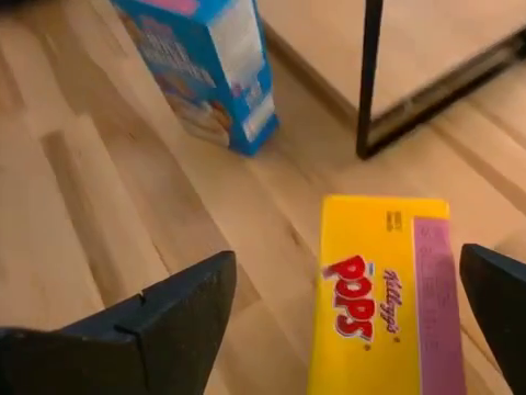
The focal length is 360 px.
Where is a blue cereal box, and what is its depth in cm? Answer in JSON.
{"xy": [196, 36], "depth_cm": 18.7}
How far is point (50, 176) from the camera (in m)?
0.28
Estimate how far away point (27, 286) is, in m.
0.24
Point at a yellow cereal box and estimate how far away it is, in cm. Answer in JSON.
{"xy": [387, 351], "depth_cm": 9.8}
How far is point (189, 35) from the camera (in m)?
0.19
